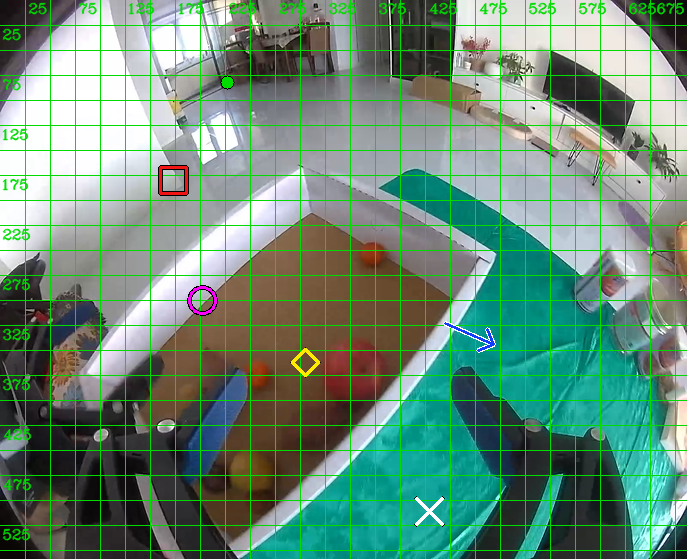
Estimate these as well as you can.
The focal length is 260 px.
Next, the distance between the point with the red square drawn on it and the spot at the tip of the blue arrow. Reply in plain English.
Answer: Around 201.1 centimetres, point to point.
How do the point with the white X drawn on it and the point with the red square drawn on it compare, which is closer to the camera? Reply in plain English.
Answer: The point with the white X drawn on it is closer to the camera.
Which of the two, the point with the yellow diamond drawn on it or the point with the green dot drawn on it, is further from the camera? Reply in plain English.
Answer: The point with the green dot drawn on it sits farther back.
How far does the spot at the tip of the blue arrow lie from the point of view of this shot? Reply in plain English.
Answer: Looks like 28.9 centimetres.
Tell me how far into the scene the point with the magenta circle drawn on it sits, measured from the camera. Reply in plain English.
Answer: 33.6 centimetres from the camera.
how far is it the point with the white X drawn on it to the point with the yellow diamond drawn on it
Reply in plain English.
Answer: 22.2 centimetres or so.
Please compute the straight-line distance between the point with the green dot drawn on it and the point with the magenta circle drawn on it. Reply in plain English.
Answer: My estimate is 475.6 centimetres.
